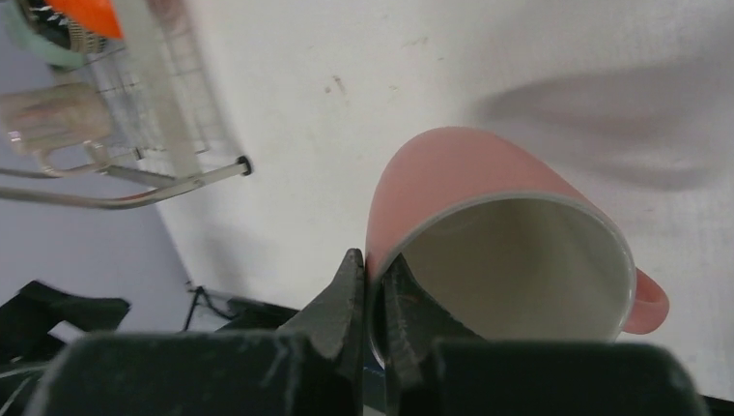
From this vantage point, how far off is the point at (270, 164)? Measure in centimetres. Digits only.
45.1
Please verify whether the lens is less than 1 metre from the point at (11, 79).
Yes
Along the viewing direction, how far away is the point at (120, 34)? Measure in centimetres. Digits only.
43.8
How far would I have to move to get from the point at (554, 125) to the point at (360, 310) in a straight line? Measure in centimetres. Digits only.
18.3
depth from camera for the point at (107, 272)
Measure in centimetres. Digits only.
79.2
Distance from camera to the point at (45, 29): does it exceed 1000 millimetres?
No
